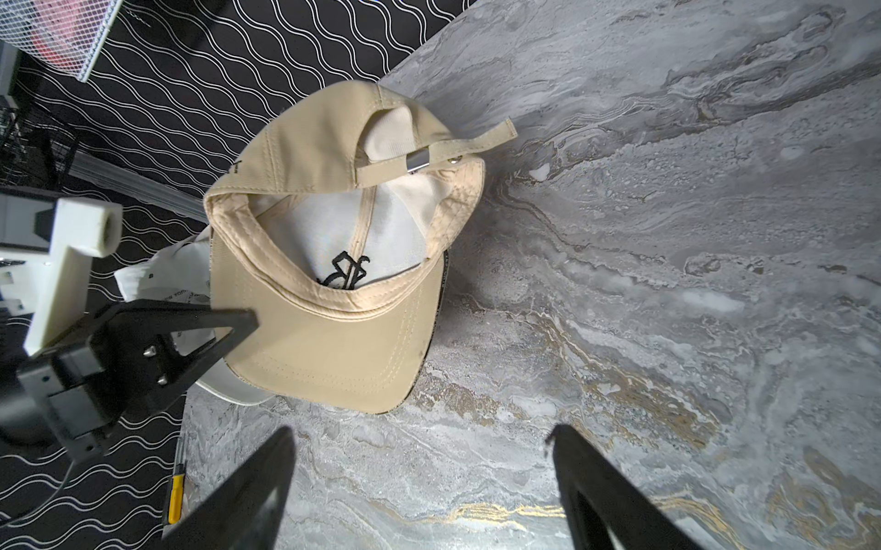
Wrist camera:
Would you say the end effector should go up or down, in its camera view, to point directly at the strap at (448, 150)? up
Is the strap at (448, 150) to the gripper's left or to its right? right
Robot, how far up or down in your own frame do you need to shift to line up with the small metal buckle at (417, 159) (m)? up by 0.054
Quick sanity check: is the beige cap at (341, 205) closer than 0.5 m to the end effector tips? yep
